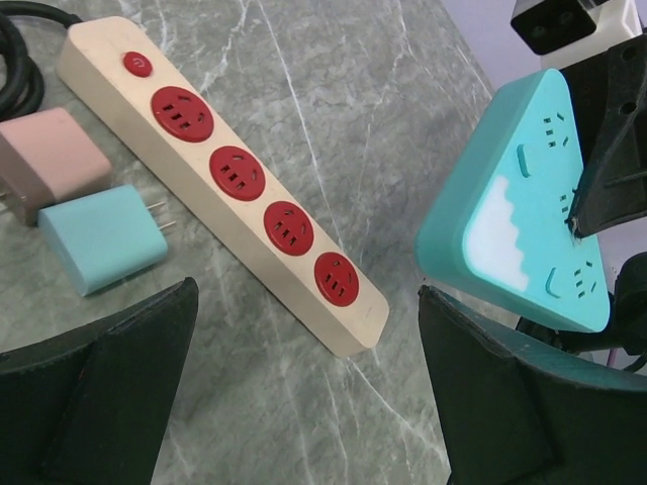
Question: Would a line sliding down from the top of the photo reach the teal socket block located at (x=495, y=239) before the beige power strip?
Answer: no

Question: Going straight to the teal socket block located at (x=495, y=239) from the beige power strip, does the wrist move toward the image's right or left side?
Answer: right

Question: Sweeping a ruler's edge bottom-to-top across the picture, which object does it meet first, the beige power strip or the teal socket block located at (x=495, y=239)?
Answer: the teal socket block

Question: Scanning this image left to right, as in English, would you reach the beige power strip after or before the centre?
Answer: before

